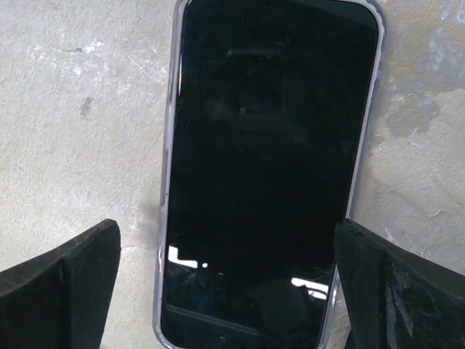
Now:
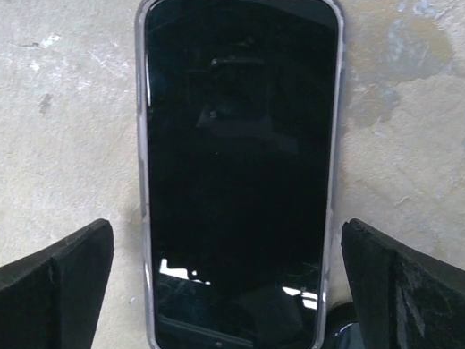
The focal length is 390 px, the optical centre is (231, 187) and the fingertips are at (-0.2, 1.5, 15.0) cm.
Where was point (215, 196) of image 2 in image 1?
[237, 193]
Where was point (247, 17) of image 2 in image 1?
[287, 17]
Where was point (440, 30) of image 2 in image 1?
out of view
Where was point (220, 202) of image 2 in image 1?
[241, 199]
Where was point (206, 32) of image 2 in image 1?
[243, 27]
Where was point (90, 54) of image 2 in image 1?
[130, 59]
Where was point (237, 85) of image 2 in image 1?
[271, 84]
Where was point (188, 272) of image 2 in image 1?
[198, 264]
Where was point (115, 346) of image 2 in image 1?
[144, 343]
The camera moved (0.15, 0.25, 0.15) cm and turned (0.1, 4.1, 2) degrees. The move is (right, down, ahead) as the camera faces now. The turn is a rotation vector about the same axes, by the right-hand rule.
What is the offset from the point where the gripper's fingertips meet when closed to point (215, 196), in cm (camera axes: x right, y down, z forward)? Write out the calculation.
Same point in image 1: (237, 193)
Lens distortion: small
Without the rotation = (237, 193) rotated by (-0.1, -4.1, -2) degrees = (209, 194)
Disparity in x = 209 - 215 = -6 px, too small to triangulate
Depth ~ 15.3 cm
Right of the camera = (x - centre x) * depth / focal length = (215 - 231) * 15.3 / 390 = -0.6 cm
Down from the camera = (y - centre y) * depth / focal length = (196 - 187) * 15.3 / 390 = 0.4 cm
Offset = (right, down, depth) - fingertips = (-0.6, 0.4, 15.3) - (-0.2, 1.5, 15.0) = (-0.4, -1.1, 0.3) cm
Between the fingers? maybe
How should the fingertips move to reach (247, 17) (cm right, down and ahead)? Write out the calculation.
Same point in image 1: (287, 17)
Lens distortion: small
Without the rotation = (287, 17) rotated by (-0.1, -4.1, -2) degrees = (253, 18)
Disparity in x = 253 - 247 = 6 px, too small to triangulate
Depth ~ 13.7 cm
Right of the camera = (x - centre x) * depth / focal length = (247 - 231) * 13.7 / 390 = 0.6 cm
Down from the camera = (y - centre y) * depth / focal length = (17 - 187) * 13.7 / 390 = -6.0 cm
Offset = (right, down, depth) - fingertips = (0.6, -6.0, 13.7) - (-0.2, 1.5, 15.0) = (0.8, -7.5, -1.3) cm
Between the fingers? no
